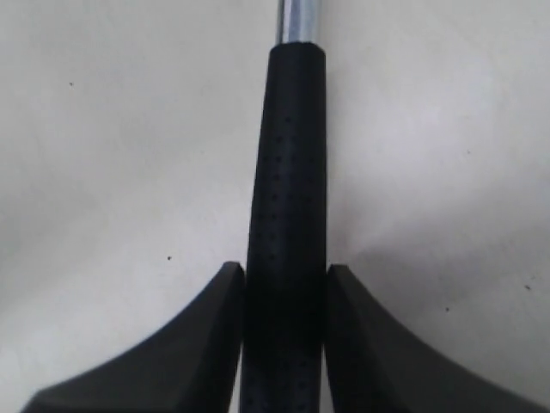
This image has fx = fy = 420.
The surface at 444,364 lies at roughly 7 cm from the camera.
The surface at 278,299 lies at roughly 11 cm from the camera.
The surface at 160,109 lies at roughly 17 cm from the camera.
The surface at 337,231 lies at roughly 15 cm from the camera.
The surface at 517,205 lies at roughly 13 cm from the camera.
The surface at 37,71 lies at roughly 18 cm from the camera.
